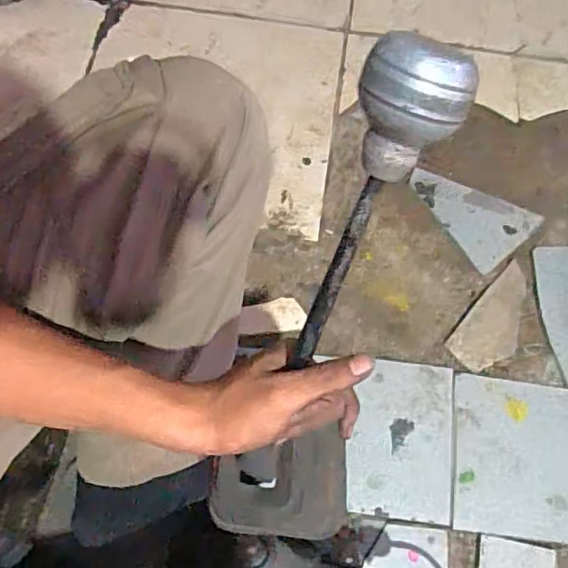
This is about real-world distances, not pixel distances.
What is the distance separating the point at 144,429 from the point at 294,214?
0.512 m

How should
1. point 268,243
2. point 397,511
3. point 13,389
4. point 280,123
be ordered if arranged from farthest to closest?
point 280,123 → point 268,243 → point 397,511 → point 13,389

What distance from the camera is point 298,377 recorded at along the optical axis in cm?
32.7

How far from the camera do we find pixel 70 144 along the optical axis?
36.5 centimetres

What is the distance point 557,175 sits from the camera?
2.694 ft

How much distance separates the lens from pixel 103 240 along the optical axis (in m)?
0.377

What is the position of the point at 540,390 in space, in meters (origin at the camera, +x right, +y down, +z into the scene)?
(0.330, 0.137, 0.718)

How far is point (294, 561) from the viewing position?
51.6 cm

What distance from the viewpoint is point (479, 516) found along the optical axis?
658 millimetres

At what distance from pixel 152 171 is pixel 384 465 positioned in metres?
0.482

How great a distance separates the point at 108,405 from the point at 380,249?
52.9 centimetres

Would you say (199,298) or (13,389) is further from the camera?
(199,298)

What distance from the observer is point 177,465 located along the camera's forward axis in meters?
0.536

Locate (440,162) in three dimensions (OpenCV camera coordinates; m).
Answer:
(0.229, -0.177, 0.819)

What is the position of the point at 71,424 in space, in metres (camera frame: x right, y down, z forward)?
(-0.132, 0.088, 0.348)

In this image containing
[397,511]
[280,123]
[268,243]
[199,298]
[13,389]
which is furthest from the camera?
[280,123]

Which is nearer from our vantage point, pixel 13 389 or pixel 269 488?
pixel 13 389

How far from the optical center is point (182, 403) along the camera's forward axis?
1.113 feet

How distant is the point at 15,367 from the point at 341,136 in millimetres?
630

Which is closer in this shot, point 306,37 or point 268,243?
point 268,243

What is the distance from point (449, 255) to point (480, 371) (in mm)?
165

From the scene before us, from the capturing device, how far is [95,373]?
1.106 feet

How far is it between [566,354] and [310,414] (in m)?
0.517
